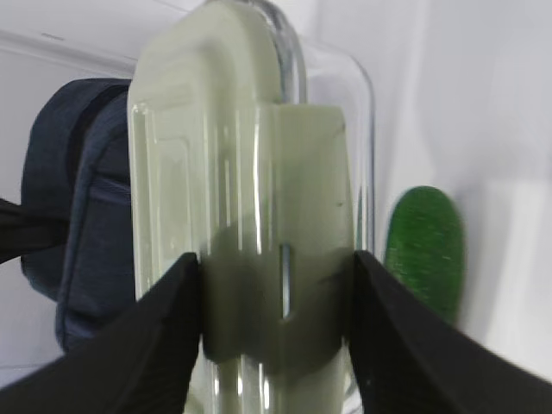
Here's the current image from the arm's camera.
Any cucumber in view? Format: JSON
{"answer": true}

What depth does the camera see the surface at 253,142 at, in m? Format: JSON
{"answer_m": 0.094}

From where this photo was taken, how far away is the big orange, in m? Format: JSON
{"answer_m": null}

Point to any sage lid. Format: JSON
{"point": [234, 155]}

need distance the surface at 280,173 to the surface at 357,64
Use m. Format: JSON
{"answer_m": 0.292}

